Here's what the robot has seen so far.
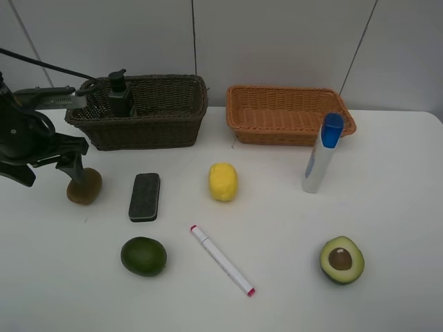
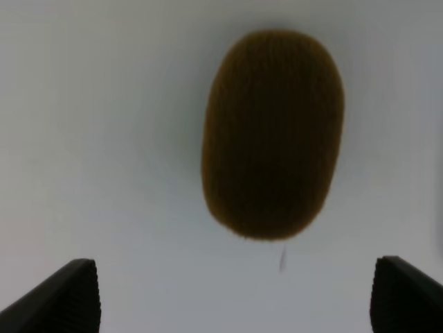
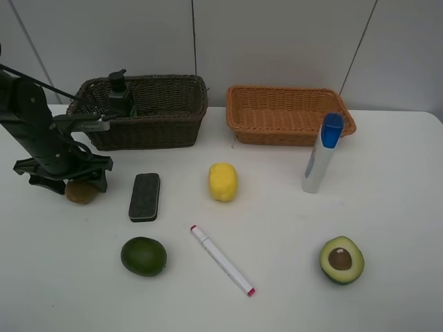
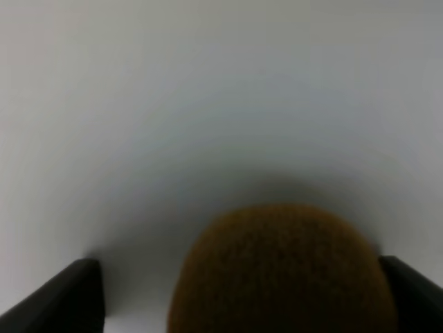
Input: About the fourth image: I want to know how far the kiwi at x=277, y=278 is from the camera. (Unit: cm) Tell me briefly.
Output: Looks like 9.8 cm.
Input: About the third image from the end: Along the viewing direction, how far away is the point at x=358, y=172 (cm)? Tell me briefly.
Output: Approximately 20.8 cm.
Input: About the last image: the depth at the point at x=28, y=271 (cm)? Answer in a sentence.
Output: The camera is 12.6 cm from the point at x=28, y=271.
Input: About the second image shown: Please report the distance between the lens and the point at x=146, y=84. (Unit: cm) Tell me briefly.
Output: 19.4 cm.
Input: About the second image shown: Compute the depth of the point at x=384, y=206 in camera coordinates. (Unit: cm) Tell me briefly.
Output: Close to 21.3 cm.
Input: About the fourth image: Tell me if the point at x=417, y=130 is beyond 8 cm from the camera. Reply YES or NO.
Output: YES.
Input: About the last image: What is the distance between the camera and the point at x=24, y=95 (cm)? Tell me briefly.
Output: Roughly 11.3 cm from the viewpoint.
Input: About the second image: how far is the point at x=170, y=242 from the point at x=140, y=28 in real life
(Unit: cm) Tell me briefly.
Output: 10.4 cm or so.
